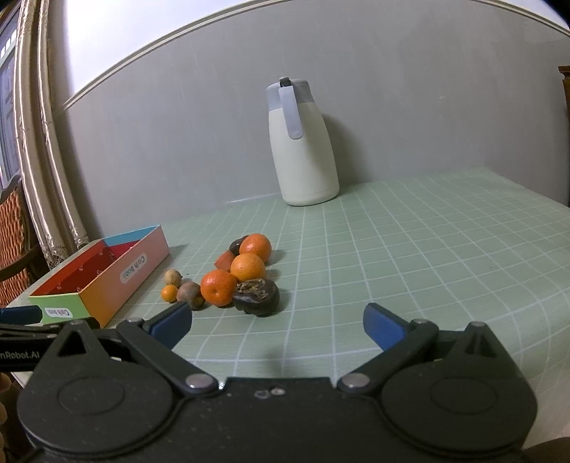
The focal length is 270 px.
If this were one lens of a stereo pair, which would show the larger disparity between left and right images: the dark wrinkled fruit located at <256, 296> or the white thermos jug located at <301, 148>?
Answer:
the dark wrinkled fruit
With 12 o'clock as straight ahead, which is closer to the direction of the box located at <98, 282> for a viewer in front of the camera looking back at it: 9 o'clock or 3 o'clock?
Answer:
3 o'clock
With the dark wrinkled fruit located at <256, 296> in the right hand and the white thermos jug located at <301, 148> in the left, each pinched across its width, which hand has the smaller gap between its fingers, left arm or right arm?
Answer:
right arm
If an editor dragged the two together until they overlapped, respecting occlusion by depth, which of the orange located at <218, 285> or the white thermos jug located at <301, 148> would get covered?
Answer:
the white thermos jug
